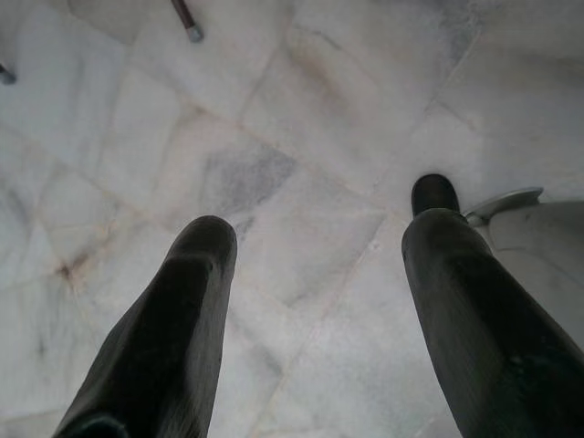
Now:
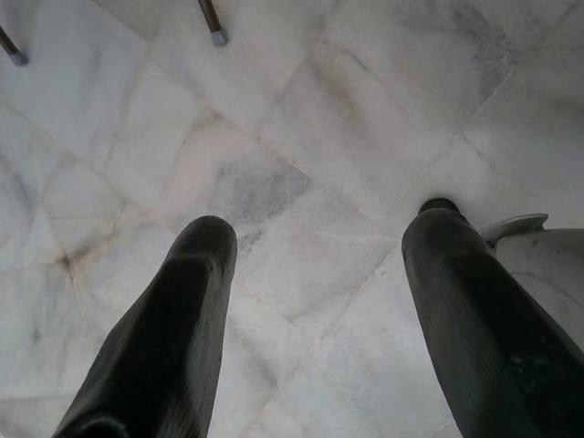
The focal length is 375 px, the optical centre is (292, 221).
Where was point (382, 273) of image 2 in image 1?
[376, 246]
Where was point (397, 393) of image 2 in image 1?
[403, 368]
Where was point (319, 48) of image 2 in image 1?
[292, 33]
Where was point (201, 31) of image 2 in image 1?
[177, 30]
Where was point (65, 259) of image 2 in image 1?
[64, 269]
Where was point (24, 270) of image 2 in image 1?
[25, 284]
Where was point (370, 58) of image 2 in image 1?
[342, 37]
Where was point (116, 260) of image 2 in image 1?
[113, 264]
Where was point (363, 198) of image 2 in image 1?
[349, 174]
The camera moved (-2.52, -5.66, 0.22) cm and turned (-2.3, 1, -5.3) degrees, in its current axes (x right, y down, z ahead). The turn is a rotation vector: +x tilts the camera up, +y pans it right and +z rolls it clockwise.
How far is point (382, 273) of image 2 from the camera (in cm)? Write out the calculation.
Same point in image 1: (376, 246)
Lens distortion: small
Corrected for the turn = (376, 246) rotated by (2.3, -1, 5.3) degrees = (367, 238)
Parallax in y = 238 − 273 = -35 px
Pixels from centre = 238 − 221 = 17 px
Depth = (focal length × move down − pixels from centre × move ahead) / parallax = (375 × (-5.66) − 17 × 0.22) / (-35) = (-2122.5 − 3.74) / (-35) = -2126.24 / (-35) = 60.7 cm
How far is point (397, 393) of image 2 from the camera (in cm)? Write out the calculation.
Same point in image 1: (403, 368)
Lens distortion: small
Corrected for the turn = (403, 368) rotated by (2.3, -1, 5.3) degrees = (381, 359)
Parallax in y = 359 − 393 = -34 px
Pixels from centre = 359 − 221 = 138 px
Depth = (focal length × move down − pixels from centre × move ahead) / parallax = (375 × (-5.66) − 138 × 0.22) / (-34) = (-2122.5 − 30.36) / (-34) = -2152.86 / (-34) = 63.3 cm
